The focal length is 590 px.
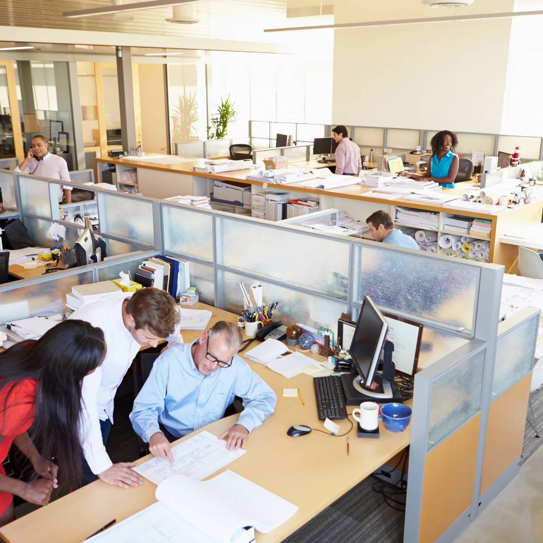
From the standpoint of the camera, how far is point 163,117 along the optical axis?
40.7 feet

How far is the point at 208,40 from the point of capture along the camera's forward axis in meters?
8.40

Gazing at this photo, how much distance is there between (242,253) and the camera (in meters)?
3.53

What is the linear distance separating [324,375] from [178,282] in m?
1.35

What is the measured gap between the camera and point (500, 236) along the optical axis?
5219 mm

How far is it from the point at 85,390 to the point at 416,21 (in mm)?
7795

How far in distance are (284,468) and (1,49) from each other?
8.44 metres

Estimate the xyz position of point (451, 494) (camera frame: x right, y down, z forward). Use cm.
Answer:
(79, 97, 258)

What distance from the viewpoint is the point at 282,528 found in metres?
1.85

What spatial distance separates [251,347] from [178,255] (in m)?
1.04

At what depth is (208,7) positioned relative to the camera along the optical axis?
1122cm

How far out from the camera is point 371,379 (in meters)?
2.52

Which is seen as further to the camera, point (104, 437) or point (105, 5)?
point (105, 5)

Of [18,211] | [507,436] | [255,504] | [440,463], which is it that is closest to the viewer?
[255,504]

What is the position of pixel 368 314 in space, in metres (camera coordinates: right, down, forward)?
(0.43, 0.19, 2.62)

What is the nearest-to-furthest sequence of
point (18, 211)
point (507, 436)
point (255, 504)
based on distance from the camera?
point (255, 504) → point (507, 436) → point (18, 211)

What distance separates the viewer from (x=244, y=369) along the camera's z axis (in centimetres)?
255

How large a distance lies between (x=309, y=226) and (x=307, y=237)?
72cm

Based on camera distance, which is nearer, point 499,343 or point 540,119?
point 499,343

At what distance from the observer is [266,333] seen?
328 centimetres

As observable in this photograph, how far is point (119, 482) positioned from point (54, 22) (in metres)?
8.81

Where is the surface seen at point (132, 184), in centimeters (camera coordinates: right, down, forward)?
(-188, -118, 796)

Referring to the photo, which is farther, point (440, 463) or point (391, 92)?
point (391, 92)
